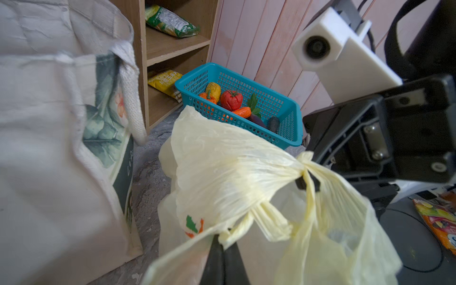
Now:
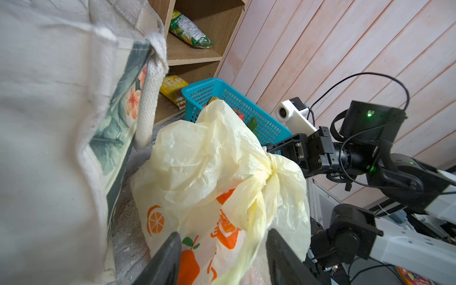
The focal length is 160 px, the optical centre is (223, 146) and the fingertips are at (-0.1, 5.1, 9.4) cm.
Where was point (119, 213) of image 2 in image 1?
[138, 202]
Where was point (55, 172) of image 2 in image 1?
[66, 170]
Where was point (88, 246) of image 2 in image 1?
[111, 226]
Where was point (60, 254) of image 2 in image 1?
[92, 234]
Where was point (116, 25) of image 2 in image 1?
[97, 38]
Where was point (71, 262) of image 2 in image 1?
[102, 240]
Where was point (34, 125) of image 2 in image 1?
[40, 137]
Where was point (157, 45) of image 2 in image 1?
[120, 52]
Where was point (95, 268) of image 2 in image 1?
[122, 244]
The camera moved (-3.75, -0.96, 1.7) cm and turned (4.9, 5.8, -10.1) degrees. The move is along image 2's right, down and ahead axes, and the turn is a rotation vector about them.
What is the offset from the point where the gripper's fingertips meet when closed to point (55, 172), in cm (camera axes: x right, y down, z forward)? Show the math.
In image 1: (66, 170)
Lens distortion: small
With the camera's turn undone = (66, 170) rotated by (-4.9, -5.8, 10.1) degrees = (25, 155)
Parallax in x = 25 - 55 = -30 px
Pixels from centre = 25 - 223 = -198 px
Depth = (focal length * move right - pixels from centre * move ahead) / parallax = (160 * (-3.75) - (-198) * 1.7) / (-30) = (-600 - (-336.6)) / (-30) = -263.4 / (-30) = 8.8 cm
Right of the camera = (x - centre x) * depth / focal length = (55 - 223) * 8.8 / 160 = -9.2 cm
Down from the camera = (y - centre y) * depth / focal length = (172 - 146) * 8.8 / 160 = 1.4 cm
Offset = (right, down, depth) - fingertips = (-9.2, 1.4, 8.8) - (-0.1, 5.1, 9.4) = (-9.1, -3.7, -0.6) cm
Is that point where the fingertips would close? no
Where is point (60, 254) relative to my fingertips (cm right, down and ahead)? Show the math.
In image 1: (92, 234)
Lens distortion: small, but non-square pixels can throw off triangulation
Estimated depth ≈ 13.9 cm
Right of the camera ≈ -14.2 cm
Down from the camera ≈ 8.8 cm
Offset = (right, down, depth) - fingertips = (-14.2, 8.8, 13.9) - (-0.1, 5.1, 9.4) = (-14.1, 3.7, 4.5) cm
Is that point where the fingertips would close? no
